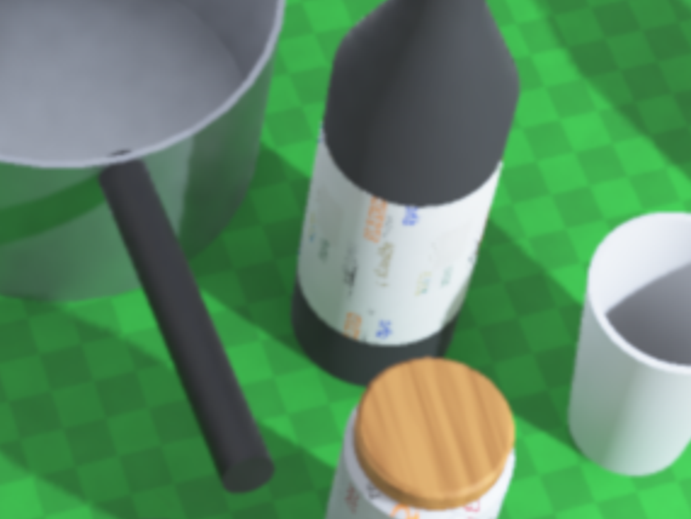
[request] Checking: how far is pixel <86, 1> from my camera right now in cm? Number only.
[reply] 131.3
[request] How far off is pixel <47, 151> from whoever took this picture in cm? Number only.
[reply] 126.5
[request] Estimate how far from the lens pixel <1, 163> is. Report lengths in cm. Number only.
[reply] 112.9
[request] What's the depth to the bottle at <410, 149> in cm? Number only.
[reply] 106.2
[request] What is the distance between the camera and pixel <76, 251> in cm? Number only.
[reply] 118.9
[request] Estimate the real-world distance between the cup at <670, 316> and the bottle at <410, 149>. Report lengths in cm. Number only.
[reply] 19.4
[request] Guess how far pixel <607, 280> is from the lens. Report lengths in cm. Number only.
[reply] 116.4
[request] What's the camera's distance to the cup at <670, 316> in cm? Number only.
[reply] 120.0
